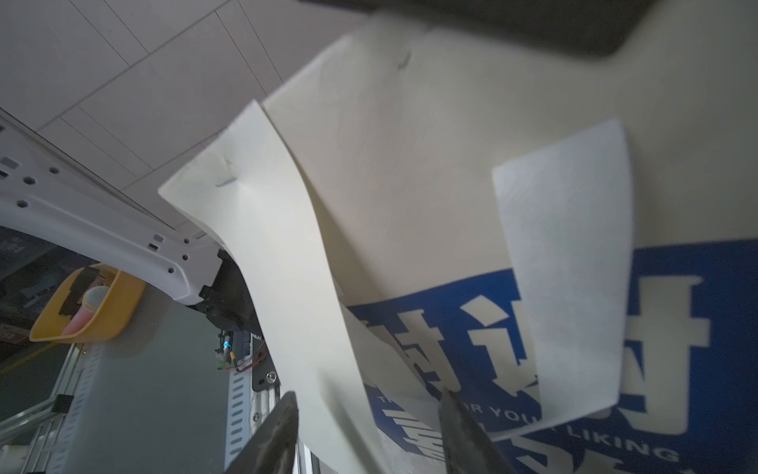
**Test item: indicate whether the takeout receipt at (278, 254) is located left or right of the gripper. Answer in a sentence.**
Horizontally, the takeout receipt at (278, 254) is offset from the gripper to the left.

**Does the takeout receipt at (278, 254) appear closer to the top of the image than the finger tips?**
Yes.

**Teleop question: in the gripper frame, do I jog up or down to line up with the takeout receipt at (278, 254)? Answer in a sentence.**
In the gripper's own frame, the vertical direction toward the takeout receipt at (278, 254) is up.

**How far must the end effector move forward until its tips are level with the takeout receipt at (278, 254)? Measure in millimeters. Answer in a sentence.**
The gripper's remaining advance to be level with the takeout receipt at (278, 254) is 26mm.

